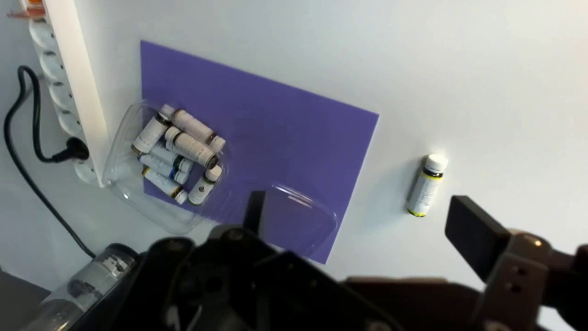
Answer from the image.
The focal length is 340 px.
Give me the range from the camera to the small white-capped bottle at <424, 191>.

It's roughly 402 mm from the lens.

What distance is the purple mat at <279, 119> from the camera at?

Depth: 442 mm.

Say the depth of pixel <434, 178>.

Depth: 390 mm.

Which one's further back, pixel <438, 218> or pixel <558, 37>?

Pixel <438, 218> is more distant.

What's the camera's distance to pixel <7, 196>?

It's roughly 718 mm from the lens.

